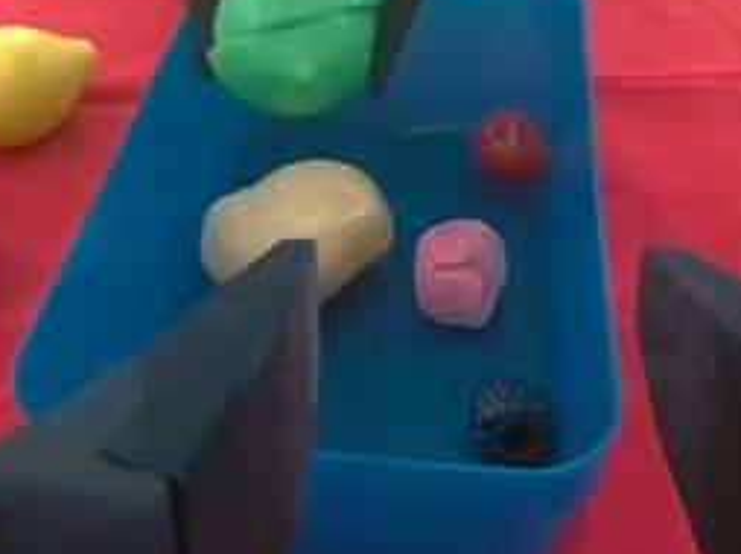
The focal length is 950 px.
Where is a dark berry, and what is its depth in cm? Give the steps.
Position in the image: (511, 418)
Edge pixels: (471, 422), (552, 422)
Size in pixels = 552 − 471 = 81 px
Real size ≈ 2.1 cm
Distance from the camera = focal length × real size / size in pixels = 950 × 2.1 / 81 = 24.6 cm
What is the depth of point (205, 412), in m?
0.069
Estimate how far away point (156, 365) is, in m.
0.076
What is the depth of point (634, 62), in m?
0.379
